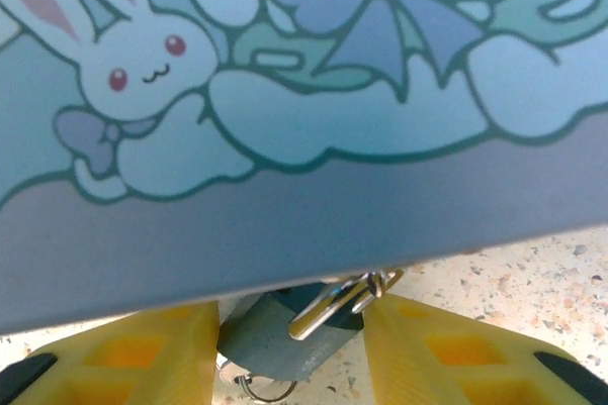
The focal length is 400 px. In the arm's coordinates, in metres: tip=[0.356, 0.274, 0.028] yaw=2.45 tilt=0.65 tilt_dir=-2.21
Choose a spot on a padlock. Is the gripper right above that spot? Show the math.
Padlock: at (264, 349)
Where the gripper would land: (291, 313)
Gap right in the image ≈ -0.006 m
Gap up in the image ≈ -0.007 m
Image right, in the arm's axes = (cos(yaw), sin(yaw)) = (cos(2.45), sin(2.45)) = (-0.770, 0.638)
Image up, in the arm's axes = (-sin(yaw), cos(yaw)) = (-0.638, -0.770)
Move = gap right * image right + gap up * image up = -0.006 * (-0.770, 0.638) + (-0.007) * (-0.638, -0.770) = (0.009, 0.002) m
New position = tip + move = (0.356, 0.274) + (0.009, 0.002) = (0.365, 0.276) m
Length of the move = sqrt(0.009^2 + 0.002^2) = 0.009 m
Lined up (within 0.02 m)? 0.009 < 0.02, so yes
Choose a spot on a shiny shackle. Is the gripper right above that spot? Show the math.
Shiny shackle: at (330, 309)
Where the gripper would land: (291, 313)
Gap right in the image ≈ 0.008 m
Gap up in the image ≈ 0.004 m
Image right, in the arm's axes = (cos(yaw), sin(yaw)) = (cos(2.45), sin(2.45)) = (-0.770, 0.638)
Image up, in the arm's axes = (-sin(yaw), cos(yaw)) = (-0.638, -0.770)
Move = gap right * image right + gap up * image up = 0.008 * (-0.770, 0.638) + 0.004 * (-0.638, -0.770) = (-0.009, 0.002) m
New position = tip + move = (0.356, 0.274) + (-0.009, 0.002) = (0.347, 0.276) m
Length of the move = sqrt((-0.009)^2 + 0.002^2) = 0.009 m
Lined up (within 0.02 m)? 0.009 < 0.02, so yes
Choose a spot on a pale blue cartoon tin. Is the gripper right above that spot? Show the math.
Pale blue cartoon tin: at (284, 122)
Where the gripper would land: (291, 313)
Gap right in the image ≈ 0.002 m
Gap up in the image ≈ 0.028 m
Image right, in the arm's axes = (cos(yaw), sin(yaw)) = (cos(2.45), sin(2.45)) = (-0.770, 0.638)
Image up, in the arm's axes = (-sin(yaw), cos(yaw)) = (-0.638, -0.770)
Move = gap right * image right + gap up * image up = 0.002 * (-0.770, 0.638) + 0.028 * (-0.638, -0.770) = (-0.019, -0.020) m
New position = tip + move = (0.356, 0.274) + (-0.019, -0.020) = (0.337, 0.254) m
Length of the move = sqrt((-0.019)^2 + (-0.020)^2) = 0.028 m
Lined up (within 0.02 m)? 0.028 >= 0.02, so no
